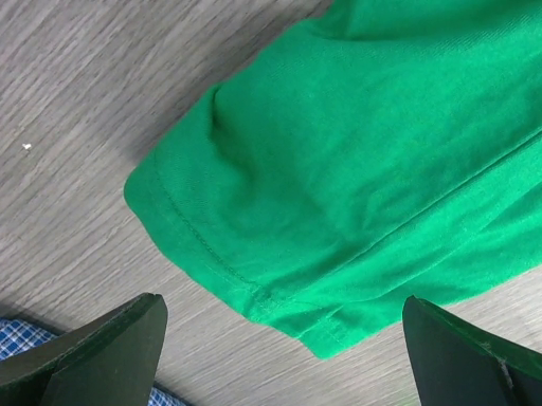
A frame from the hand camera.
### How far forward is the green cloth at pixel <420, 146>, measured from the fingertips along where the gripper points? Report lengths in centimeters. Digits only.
3.7

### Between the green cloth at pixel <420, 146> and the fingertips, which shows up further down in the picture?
the fingertips

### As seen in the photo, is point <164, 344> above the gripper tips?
no

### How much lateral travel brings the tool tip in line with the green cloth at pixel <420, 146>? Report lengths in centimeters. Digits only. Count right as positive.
+4.7

